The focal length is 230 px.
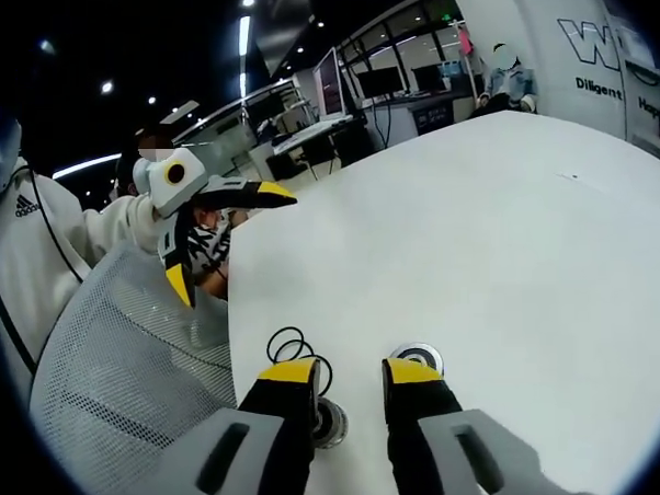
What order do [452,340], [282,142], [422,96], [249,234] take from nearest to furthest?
[452,340] < [249,234] < [282,142] < [422,96]

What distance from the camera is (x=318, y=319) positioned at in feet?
0.755

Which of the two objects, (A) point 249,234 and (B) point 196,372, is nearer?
(B) point 196,372

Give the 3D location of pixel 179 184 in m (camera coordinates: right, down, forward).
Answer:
(-0.177, -0.074, 0.224)

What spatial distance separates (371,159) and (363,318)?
485mm

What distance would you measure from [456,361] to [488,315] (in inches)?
1.96

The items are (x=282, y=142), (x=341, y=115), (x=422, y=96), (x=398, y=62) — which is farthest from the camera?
(x=398, y=62)

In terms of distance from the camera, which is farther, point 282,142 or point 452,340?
point 282,142

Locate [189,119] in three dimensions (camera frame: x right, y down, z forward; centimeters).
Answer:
(-317.2, -282.3, 389.3)

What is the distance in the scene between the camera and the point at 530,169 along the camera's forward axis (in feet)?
0.935

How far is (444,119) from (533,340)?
2.263 m

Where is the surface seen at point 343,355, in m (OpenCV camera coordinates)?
(0.011, 0.094, 0.186)

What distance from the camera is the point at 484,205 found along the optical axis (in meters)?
0.264

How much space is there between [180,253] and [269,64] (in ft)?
3.078

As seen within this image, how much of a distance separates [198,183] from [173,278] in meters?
0.126

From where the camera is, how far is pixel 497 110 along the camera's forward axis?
1.316 meters

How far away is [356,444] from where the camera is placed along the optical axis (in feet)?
0.392

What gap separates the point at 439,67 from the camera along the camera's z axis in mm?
1764

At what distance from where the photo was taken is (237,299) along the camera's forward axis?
0.313 m

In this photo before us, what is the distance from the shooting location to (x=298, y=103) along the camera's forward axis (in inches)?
141.34

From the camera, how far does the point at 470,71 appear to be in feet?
4.841

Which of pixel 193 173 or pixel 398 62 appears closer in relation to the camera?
pixel 193 173

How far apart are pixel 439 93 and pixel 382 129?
702 millimetres
